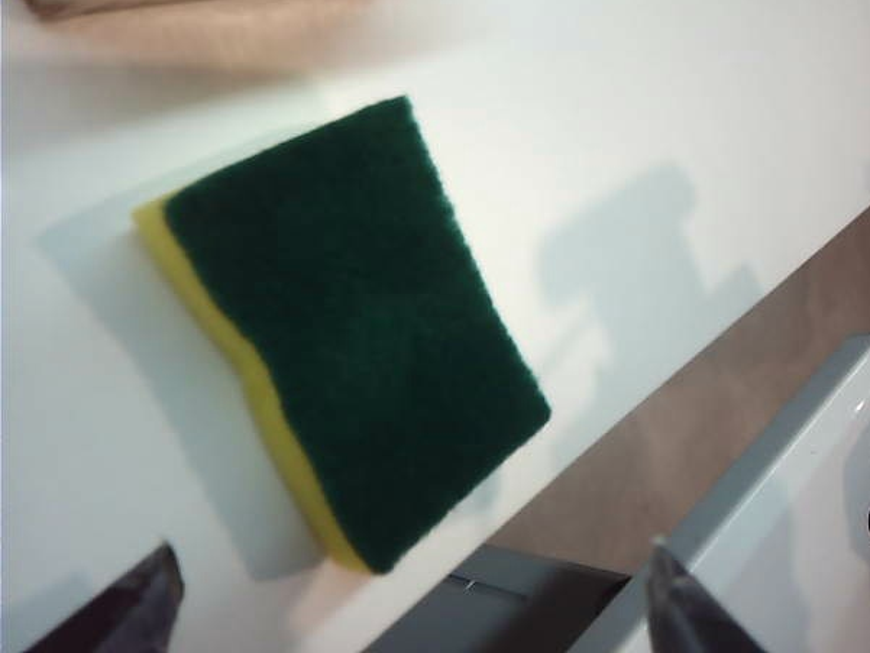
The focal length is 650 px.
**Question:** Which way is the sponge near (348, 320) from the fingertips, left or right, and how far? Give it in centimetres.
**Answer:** 2.2 cm to the left.

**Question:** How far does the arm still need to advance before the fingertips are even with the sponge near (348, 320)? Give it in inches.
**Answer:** Roughly 2.9 in.

